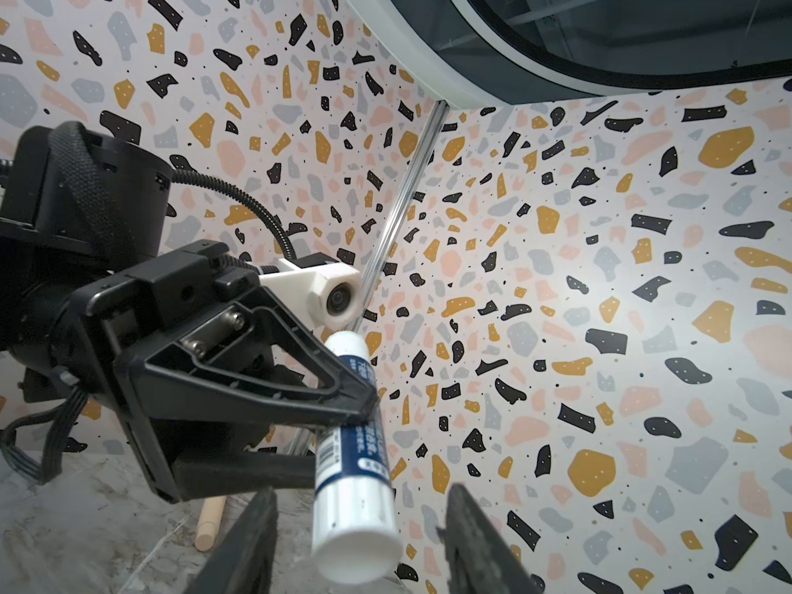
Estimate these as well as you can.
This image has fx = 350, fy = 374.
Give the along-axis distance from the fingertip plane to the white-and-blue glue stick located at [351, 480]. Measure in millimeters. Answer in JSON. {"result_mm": 9}
